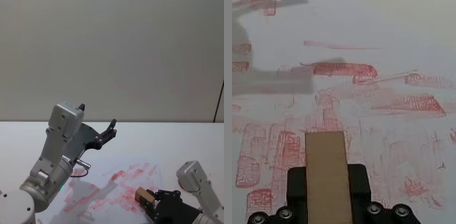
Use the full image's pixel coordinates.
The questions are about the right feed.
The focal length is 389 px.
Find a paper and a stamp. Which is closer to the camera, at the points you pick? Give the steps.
Paper: pixel (327, 20), depth: about 29.5 cm
Stamp: pixel (327, 163), depth: about 15.7 cm
Comparison: 15.7 < 29.5
Answer: stamp
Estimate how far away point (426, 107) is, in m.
0.23
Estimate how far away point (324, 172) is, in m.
0.15
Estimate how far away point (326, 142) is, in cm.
16.2
